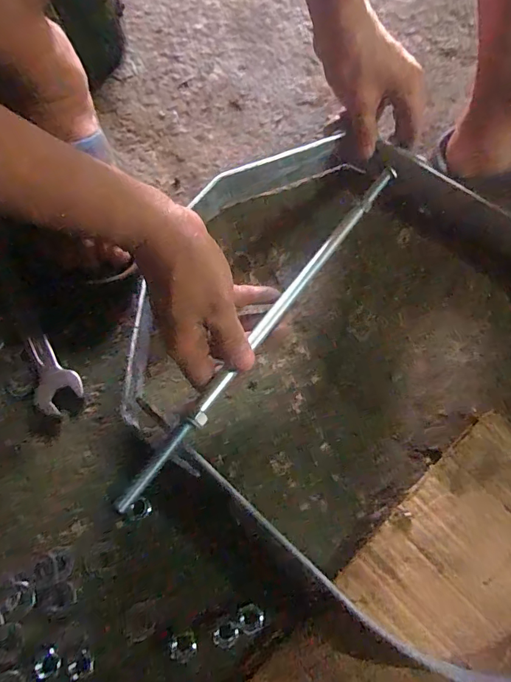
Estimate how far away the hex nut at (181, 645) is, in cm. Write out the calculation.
Endpoints: (185, 631), (184, 663)
Actual span ≈ 2.4 cm
Apparent span = √((185 − 184)² + (663 − 631)²) = 32 px
Focal length ≈ 440 px
Depth = focal length × actual span ÷ apparent span = 440 × 2.4 ÷ 32 = 33.0 cm
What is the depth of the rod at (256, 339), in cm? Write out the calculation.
Endpoints: (394, 170), (118, 514)
Actual span ≈ 37.4 cm
Apparent span = √((394 − 118)² + (514 − 170)²) = 441 px
Depth = focal length × actual span ÷ apparent span = 440 × 37.4 ÷ 441 = 37.3 cm
